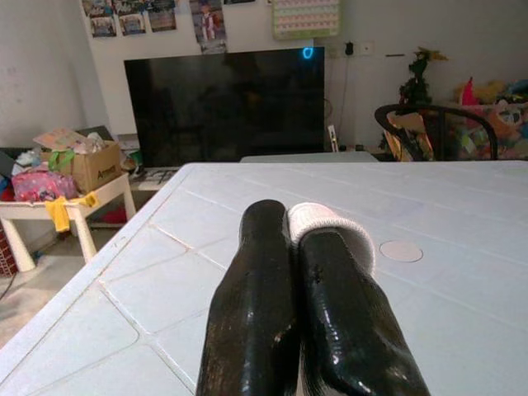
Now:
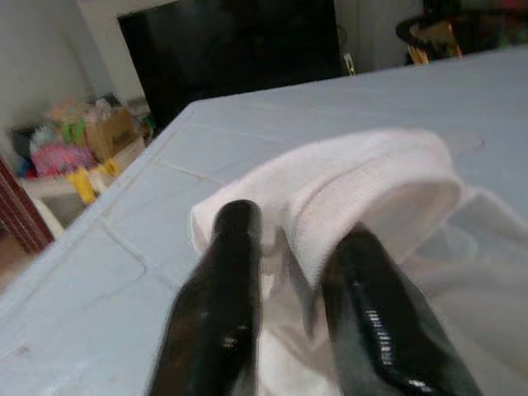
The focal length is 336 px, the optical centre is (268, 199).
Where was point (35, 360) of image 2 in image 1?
out of view
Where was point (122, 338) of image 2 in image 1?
out of view
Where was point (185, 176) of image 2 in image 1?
[175, 245]
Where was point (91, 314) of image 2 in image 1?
[90, 372]
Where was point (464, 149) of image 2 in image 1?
[405, 258]
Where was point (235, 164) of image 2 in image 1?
[220, 240]
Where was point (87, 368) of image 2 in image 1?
out of view
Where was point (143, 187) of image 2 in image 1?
[137, 251]
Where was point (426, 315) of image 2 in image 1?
on the gripper
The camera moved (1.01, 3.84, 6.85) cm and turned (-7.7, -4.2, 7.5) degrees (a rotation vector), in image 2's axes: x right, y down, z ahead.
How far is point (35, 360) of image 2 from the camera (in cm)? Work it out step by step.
Match in image 1: out of view, so can't triangulate
Depth: about 17.7 cm
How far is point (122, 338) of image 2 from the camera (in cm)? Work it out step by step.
Match in image 1: out of view, so can't triangulate
Depth: about 17.9 cm
